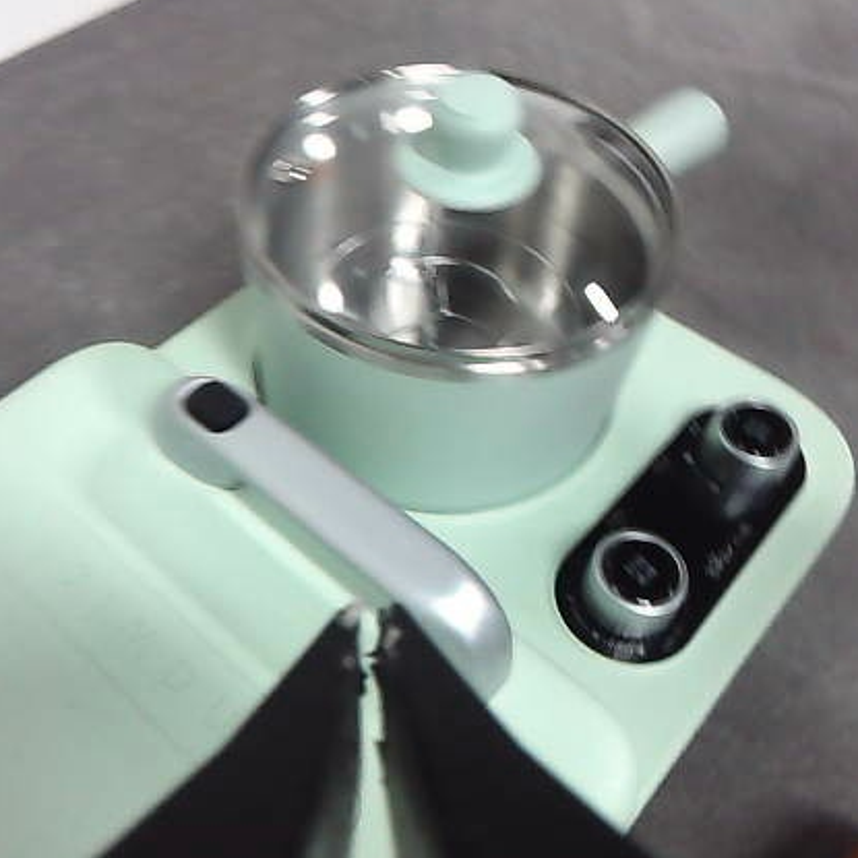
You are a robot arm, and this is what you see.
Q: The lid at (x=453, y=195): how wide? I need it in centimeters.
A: The physical width of the lid at (x=453, y=195) comes out to 10.2 cm.
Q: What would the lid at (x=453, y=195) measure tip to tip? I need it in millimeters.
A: In the real world, the longest dimension of the lid at (x=453, y=195) is about 151 mm.
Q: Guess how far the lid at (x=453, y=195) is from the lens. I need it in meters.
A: The estimated depth of the lid at (x=453, y=195) from the camera is 0.315 m.
